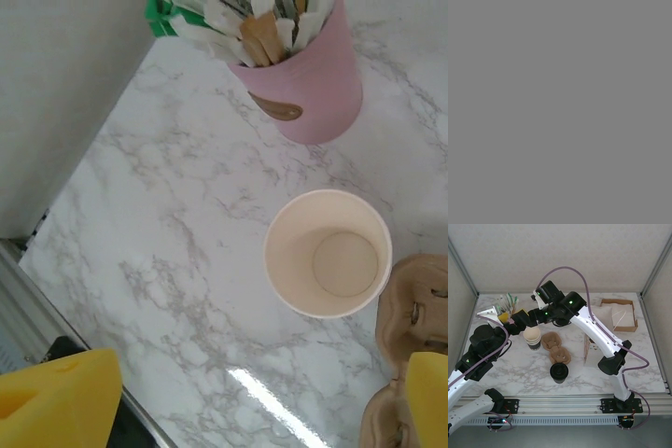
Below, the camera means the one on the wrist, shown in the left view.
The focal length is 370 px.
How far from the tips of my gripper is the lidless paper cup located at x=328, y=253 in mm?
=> It measures 288 millimetres.
